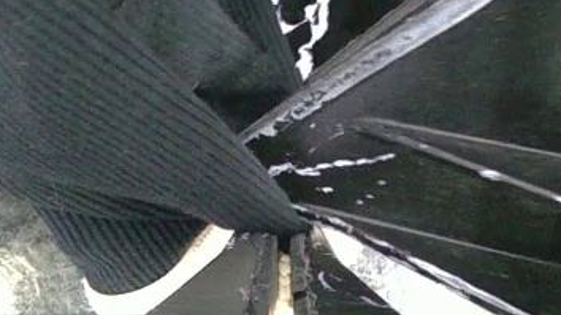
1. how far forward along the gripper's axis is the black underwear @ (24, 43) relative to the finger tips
1.2 cm
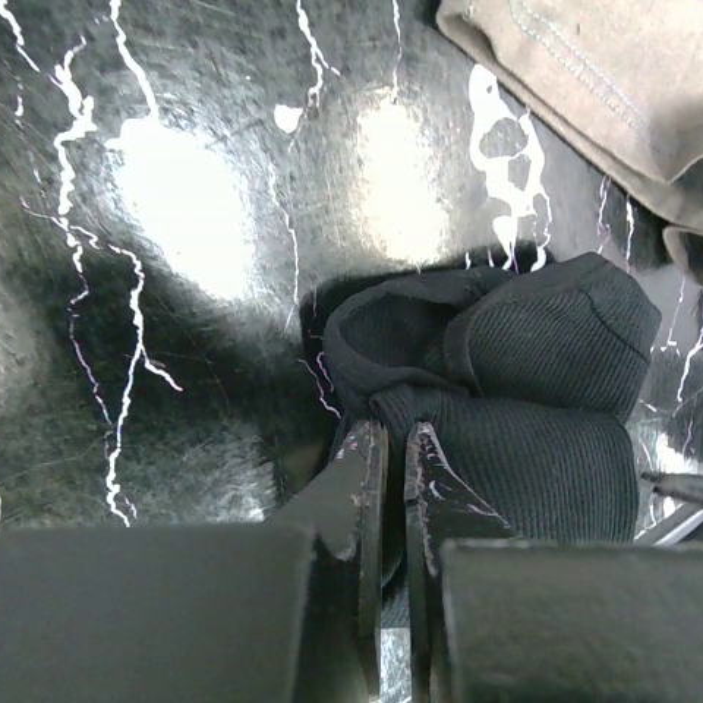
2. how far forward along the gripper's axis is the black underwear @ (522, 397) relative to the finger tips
1.8 cm
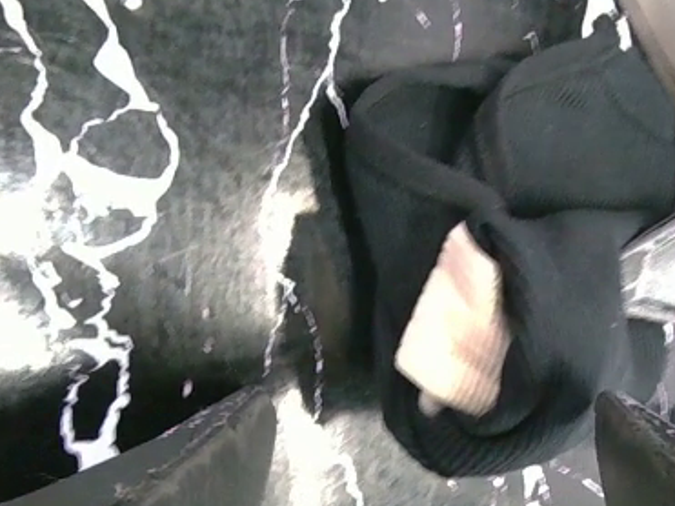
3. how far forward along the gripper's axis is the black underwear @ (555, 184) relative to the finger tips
6.8 cm
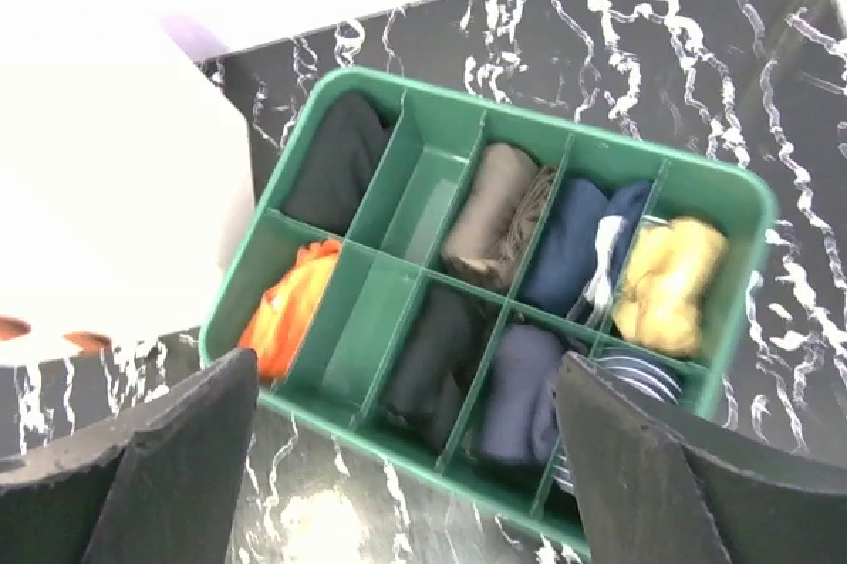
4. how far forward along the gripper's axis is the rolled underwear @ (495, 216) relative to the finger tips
19.6 cm
